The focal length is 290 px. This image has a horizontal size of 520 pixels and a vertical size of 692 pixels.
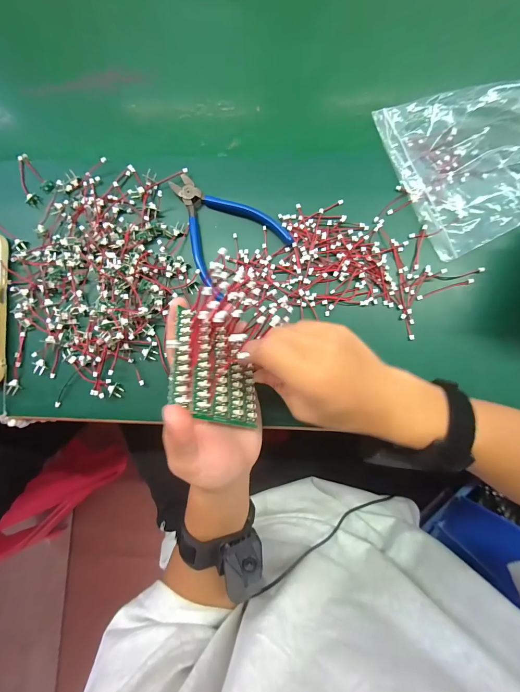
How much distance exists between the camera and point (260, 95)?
0.922 metres

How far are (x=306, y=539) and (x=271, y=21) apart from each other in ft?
3.993

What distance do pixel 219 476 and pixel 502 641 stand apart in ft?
0.842

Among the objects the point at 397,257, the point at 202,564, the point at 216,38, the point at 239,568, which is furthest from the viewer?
the point at 216,38

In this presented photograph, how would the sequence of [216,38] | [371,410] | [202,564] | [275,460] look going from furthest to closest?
[216,38], [275,460], [202,564], [371,410]

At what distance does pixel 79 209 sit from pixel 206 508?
1.114 ft

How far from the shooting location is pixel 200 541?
0.852ft

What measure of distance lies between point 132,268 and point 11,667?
1.536 m

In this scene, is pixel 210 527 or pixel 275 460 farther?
pixel 275 460

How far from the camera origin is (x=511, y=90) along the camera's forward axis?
0.883ft

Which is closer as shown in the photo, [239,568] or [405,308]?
[239,568]

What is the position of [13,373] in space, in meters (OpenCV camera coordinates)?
(-0.268, 0.030, 0.317)

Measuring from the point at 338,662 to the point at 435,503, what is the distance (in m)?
0.565

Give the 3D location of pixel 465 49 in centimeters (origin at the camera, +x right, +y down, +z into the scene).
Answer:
(71.3, -102.9, 101.1)

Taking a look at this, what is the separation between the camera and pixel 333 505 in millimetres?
399

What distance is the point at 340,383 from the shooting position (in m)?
0.199

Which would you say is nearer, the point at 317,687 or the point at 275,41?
the point at 317,687

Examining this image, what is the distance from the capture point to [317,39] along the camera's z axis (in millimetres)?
825

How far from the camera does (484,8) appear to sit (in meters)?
0.964

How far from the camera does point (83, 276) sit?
32.4cm

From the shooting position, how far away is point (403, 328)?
0.985 feet

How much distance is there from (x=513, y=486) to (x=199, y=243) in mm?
369

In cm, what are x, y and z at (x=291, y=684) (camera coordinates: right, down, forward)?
(2.3, 25.4, 21.9)
